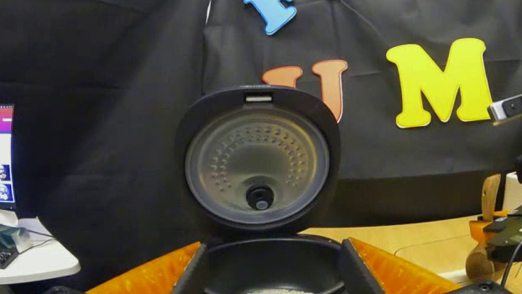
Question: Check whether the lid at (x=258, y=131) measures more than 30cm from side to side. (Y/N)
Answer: N

